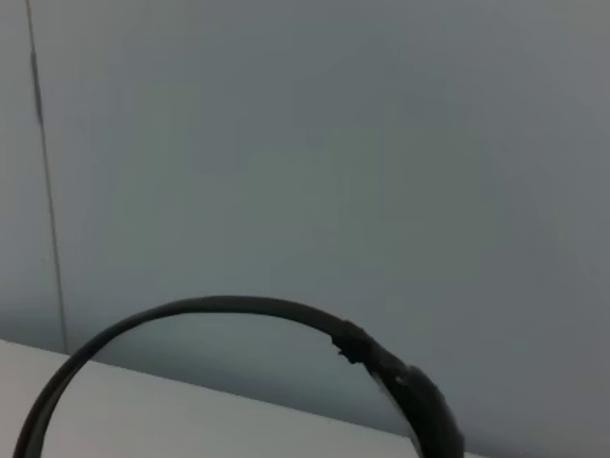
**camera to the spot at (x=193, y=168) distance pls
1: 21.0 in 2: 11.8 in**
1

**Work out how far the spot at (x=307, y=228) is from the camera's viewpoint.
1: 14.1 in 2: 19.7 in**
2

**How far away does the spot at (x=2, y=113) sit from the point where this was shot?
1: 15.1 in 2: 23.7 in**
2

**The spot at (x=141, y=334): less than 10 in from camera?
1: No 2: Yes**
1

